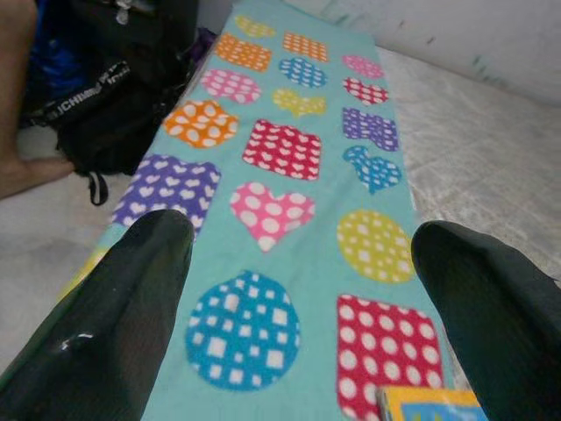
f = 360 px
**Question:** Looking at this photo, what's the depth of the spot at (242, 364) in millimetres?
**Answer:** 354 mm

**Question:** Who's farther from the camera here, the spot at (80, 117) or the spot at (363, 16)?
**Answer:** The spot at (363, 16)

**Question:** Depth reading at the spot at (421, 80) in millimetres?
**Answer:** 1101 mm

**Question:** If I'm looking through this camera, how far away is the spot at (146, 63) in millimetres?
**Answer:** 917 mm

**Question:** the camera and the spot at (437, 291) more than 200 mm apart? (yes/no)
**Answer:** No

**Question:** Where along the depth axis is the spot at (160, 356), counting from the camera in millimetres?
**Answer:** 80 mm

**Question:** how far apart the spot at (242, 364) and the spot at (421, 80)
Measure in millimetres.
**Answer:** 1041 mm

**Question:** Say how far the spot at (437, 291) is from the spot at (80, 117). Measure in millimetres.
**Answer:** 1098 mm

